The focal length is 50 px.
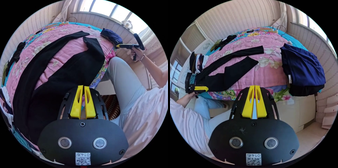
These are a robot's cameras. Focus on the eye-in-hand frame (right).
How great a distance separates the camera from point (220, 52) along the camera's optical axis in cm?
48.1

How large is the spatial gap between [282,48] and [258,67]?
150mm

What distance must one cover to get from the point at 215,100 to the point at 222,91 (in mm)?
467

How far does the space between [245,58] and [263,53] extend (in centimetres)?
12.4

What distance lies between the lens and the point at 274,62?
0.24 m

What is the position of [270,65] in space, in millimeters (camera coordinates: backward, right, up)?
(-235, 84, 105)

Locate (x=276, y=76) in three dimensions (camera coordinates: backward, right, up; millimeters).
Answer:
(-210, 104, 41)

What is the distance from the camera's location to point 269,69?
22.9 centimetres

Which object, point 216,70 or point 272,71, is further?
point 216,70

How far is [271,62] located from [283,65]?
92 mm

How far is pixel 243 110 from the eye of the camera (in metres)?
0.06

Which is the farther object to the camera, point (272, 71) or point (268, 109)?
point (272, 71)

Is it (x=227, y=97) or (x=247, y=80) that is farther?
(x=227, y=97)

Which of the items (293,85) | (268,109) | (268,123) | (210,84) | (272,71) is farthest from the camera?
(210,84)

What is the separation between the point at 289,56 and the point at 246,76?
216 millimetres

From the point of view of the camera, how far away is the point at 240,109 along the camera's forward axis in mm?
64

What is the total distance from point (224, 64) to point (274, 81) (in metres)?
0.38

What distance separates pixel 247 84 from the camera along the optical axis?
0.24m

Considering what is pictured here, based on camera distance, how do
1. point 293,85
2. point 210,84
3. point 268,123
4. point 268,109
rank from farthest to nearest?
point 210,84 > point 293,85 > point 268,109 > point 268,123

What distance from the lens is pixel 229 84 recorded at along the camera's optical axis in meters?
0.25

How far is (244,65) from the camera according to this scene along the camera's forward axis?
0.854ft

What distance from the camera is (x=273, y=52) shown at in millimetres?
267

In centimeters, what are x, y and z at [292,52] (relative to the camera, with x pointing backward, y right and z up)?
(-12.9, 15.0, 12.8)
